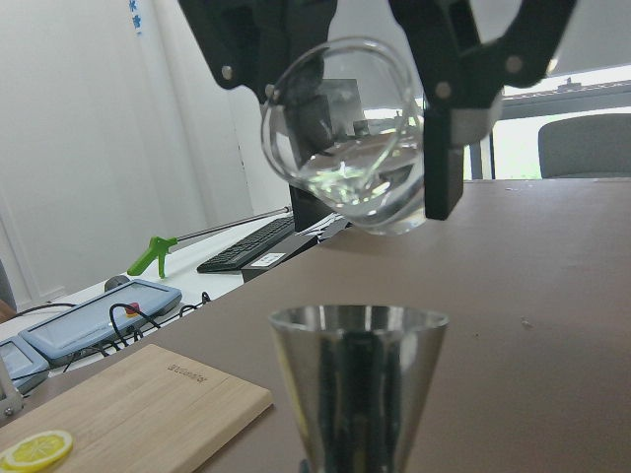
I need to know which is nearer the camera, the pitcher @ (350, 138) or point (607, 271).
the pitcher @ (350, 138)

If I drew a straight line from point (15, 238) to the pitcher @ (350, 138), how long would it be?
My estimate is 257.8 cm.

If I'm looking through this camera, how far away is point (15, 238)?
The depth is 226.2 cm.

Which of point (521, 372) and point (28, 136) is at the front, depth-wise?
Point (521, 372) is closest.

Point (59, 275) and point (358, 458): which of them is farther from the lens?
It's point (59, 275).

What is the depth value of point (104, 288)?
Roughly 126.6 cm.

